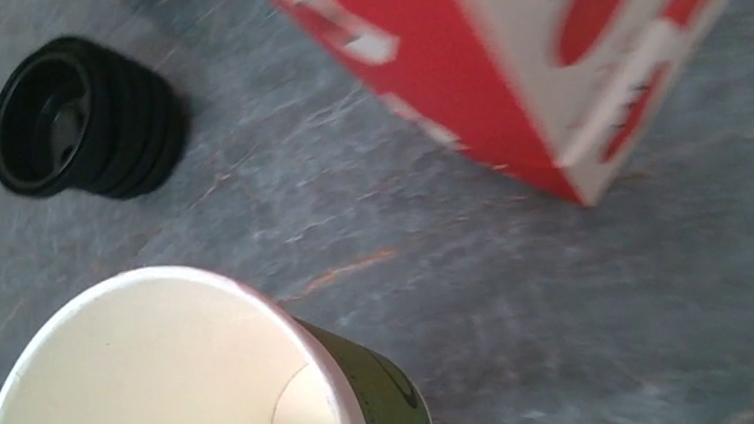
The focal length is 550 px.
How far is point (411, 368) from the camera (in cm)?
24.9
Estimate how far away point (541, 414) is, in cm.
21.6
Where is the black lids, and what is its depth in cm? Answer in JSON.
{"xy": [85, 119], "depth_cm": 29.6}
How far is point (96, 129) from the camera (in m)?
0.300
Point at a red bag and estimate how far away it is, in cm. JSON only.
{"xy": [530, 41], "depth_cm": 11.9}
